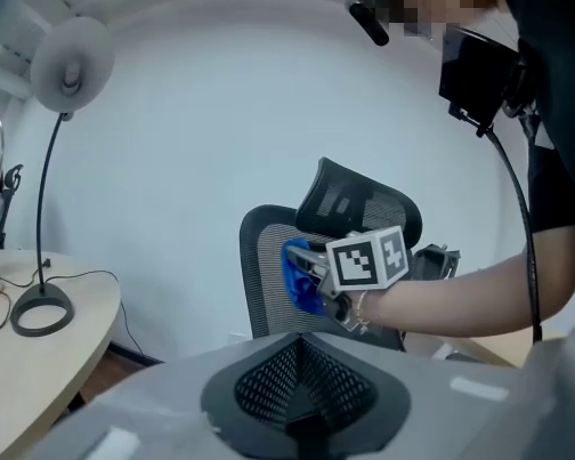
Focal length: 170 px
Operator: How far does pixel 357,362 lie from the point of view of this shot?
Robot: It's 2.4 inches away.
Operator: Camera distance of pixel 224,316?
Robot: About 26.8 inches from the camera.
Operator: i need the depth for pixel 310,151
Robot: Looks like 28.8 inches.
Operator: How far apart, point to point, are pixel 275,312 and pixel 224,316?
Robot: Estimated: 17.8 inches.
